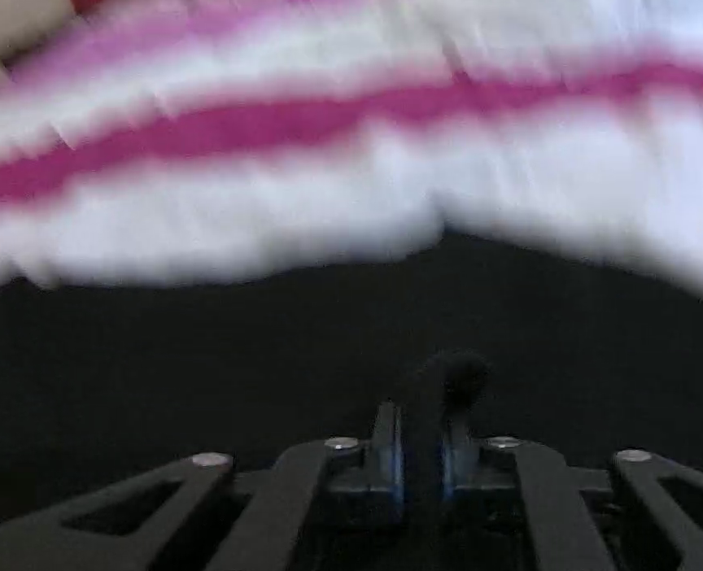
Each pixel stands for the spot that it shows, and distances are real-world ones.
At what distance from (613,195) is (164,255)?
0.769 ft

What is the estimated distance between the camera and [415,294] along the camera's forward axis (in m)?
0.252

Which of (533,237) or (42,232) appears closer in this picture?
(533,237)

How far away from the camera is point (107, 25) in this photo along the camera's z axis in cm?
134.0

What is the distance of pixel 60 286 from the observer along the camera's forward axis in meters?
0.318

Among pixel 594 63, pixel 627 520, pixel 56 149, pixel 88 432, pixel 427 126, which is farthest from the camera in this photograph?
pixel 56 149

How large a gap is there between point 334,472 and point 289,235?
8.81 inches

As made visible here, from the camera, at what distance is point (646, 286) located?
0.709 ft

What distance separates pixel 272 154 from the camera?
0.406 metres

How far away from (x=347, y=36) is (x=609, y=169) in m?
0.389

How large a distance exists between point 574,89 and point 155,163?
1.062 feet

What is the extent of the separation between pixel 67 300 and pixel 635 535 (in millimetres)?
304

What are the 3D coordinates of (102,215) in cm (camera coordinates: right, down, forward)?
(-16.6, -4.6, 37.8)

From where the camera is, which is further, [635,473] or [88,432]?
[88,432]

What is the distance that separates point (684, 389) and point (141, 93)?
669 mm

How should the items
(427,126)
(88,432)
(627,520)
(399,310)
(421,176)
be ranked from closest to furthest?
(627,520), (88,432), (399,310), (421,176), (427,126)

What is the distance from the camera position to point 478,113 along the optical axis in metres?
0.395

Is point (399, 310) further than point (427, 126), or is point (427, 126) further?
point (427, 126)

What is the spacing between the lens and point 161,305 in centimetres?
28.3

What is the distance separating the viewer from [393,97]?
0.459m

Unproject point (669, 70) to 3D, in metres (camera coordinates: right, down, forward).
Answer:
(0.253, -0.174, 0.418)

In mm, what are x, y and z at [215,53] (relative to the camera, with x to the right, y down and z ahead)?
(-196, -323, 794)

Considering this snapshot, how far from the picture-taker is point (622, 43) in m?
0.504
